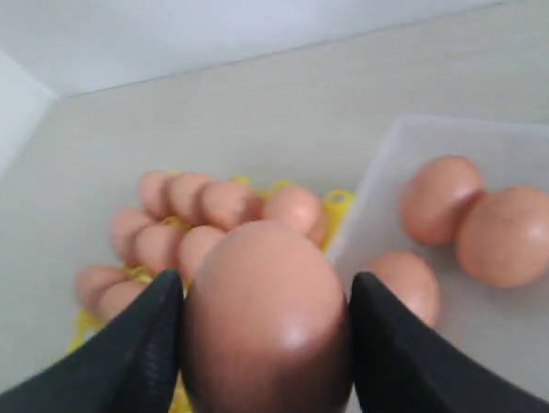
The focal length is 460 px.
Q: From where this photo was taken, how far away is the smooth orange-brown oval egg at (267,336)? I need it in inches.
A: 3.7 inches
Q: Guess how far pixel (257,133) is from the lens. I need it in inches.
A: 18.2 inches
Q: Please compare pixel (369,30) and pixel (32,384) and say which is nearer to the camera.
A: Pixel (32,384)
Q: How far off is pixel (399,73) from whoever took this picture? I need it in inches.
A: 15.6 inches
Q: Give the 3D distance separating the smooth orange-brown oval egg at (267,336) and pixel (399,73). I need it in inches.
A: 13.9 inches
